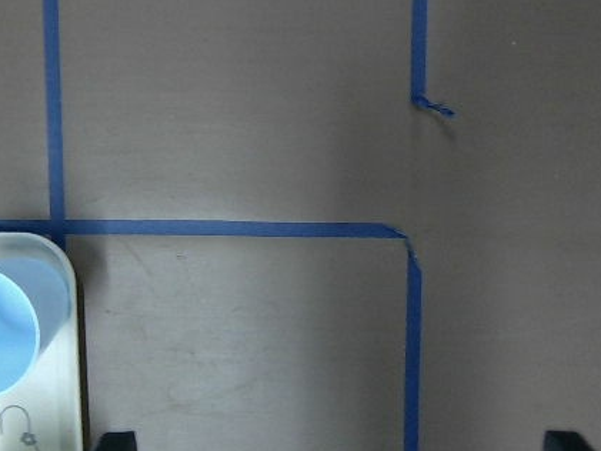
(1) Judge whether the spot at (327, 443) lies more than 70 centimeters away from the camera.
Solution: no
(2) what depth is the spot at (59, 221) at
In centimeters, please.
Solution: 44.6 centimeters
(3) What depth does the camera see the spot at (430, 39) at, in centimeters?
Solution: 43.0 centimeters
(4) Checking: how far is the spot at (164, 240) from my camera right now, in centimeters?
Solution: 44.7 centimeters
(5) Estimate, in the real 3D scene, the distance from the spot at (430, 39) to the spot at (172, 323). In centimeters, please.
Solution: 25.7 centimeters
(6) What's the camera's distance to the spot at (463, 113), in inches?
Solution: 17.2 inches
